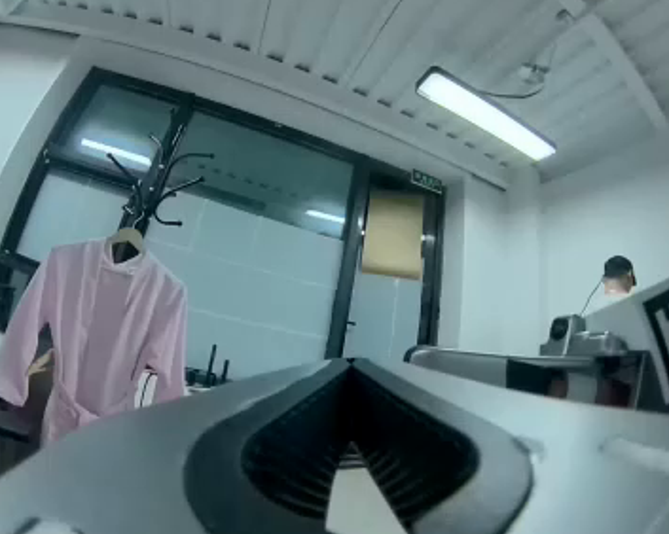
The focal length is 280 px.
point [406, 300] depth value:
2.58 m
point [488, 216] to point [357, 19] depth separation:
1.16 m
point [332, 320] depth estimate:
2.26 m
point [289, 101] depth estimate:
1.99 m
measured depth of point [476, 320]:
2.35 m
